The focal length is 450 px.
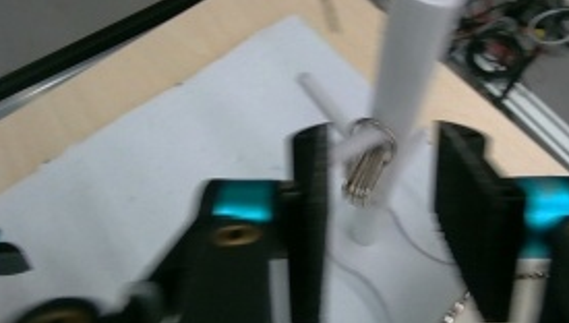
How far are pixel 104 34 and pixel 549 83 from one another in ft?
3.772

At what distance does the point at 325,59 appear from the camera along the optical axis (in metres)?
0.424

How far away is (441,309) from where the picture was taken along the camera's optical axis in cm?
30.7

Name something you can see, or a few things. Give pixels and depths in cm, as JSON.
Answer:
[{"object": "stand", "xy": [406, 71], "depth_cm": 15.2}]

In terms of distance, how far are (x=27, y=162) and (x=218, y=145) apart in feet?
0.569

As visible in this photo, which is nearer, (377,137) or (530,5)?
(377,137)

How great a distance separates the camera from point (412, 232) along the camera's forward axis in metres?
0.339

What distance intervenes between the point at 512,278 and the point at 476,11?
1.355 metres

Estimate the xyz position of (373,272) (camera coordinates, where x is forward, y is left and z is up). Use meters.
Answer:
(0.324, -0.065, -0.080)

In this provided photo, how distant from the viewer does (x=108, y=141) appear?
1.343 feet

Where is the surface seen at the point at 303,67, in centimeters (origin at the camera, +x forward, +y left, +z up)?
(42.2, -1.8, 8.9)

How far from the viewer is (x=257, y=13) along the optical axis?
18.91 inches

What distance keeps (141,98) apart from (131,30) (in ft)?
2.461

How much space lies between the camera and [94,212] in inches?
15.07

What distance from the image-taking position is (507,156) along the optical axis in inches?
14.85

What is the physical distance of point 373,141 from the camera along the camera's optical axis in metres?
0.181

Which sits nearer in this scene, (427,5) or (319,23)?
(427,5)

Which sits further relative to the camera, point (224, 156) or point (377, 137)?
point (224, 156)
